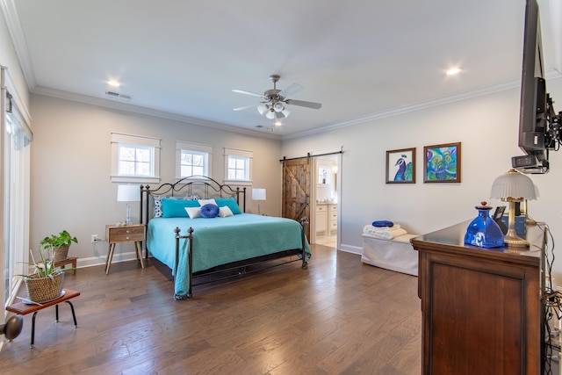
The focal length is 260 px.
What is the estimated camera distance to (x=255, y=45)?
275 cm

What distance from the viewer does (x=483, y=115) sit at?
3.82 metres

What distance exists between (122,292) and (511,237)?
3.84 m

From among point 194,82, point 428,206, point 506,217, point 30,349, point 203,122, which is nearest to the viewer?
point 30,349

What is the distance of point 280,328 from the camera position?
245 cm

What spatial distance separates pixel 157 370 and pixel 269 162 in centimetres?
550

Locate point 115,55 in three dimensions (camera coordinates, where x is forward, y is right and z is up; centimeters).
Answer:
(303, -194, 155)

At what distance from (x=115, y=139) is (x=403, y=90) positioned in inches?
193

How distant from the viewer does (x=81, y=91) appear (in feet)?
13.6

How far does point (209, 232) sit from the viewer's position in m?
3.34

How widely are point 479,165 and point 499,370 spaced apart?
139 inches

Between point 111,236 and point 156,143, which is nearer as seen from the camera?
point 111,236

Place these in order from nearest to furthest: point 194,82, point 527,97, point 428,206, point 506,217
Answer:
point 527,97 < point 506,217 < point 194,82 < point 428,206

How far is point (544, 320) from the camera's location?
138 centimetres

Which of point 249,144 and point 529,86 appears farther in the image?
point 249,144

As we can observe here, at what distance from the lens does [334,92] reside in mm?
4016

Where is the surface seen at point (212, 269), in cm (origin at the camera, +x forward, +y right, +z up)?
(338, -89, -107)

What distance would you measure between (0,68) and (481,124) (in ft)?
18.1

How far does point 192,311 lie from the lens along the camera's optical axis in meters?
2.77

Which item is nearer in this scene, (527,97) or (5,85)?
(527,97)

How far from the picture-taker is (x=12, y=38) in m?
2.59

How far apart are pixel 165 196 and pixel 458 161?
5263 millimetres

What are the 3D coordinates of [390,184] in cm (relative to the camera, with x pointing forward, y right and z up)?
(488, 207, 5)
